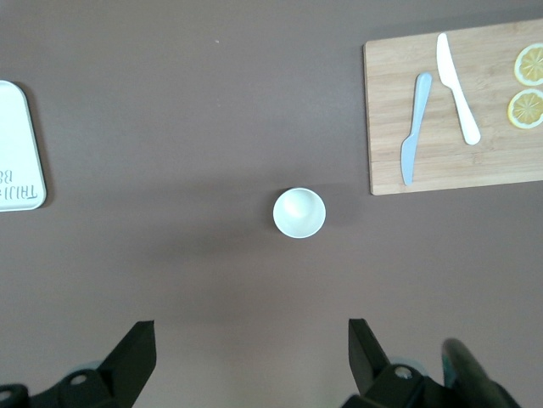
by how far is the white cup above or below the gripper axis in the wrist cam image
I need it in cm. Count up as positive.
0.9
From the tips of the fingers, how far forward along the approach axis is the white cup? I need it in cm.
36.7
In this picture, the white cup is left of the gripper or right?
right
